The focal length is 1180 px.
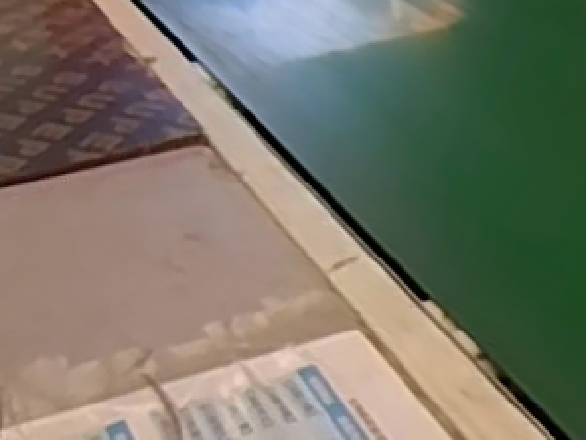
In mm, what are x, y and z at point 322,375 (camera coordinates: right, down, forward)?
(16, 86, 667)

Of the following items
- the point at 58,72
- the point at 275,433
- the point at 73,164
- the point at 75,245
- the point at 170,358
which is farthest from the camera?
the point at 58,72

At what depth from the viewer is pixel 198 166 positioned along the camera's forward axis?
2.966 ft

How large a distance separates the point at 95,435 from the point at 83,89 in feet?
1.535

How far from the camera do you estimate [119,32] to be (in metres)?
1.140

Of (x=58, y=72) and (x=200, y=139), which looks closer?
(x=200, y=139)

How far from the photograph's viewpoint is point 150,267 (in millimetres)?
772

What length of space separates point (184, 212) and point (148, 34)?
377 mm

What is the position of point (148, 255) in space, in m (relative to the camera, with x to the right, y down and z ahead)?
(-0.096, 0.024, 0.785)

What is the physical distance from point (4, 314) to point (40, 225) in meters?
0.116

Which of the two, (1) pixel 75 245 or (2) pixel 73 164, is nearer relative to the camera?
(1) pixel 75 245

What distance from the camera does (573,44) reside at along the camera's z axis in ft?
6.746

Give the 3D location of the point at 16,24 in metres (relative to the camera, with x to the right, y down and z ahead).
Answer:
(-0.279, -0.197, 1.169)

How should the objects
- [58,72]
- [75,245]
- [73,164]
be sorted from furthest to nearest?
[58,72], [73,164], [75,245]

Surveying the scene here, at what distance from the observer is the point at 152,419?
64.0 cm

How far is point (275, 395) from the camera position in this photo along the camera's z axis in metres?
0.645

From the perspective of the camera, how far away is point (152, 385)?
26.22 inches

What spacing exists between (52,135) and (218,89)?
0.630 feet

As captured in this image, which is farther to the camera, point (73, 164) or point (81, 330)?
point (73, 164)

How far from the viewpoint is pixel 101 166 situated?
0.909 metres

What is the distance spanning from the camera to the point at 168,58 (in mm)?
1110

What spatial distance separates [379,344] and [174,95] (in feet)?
1.164

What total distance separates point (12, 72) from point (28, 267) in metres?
0.342
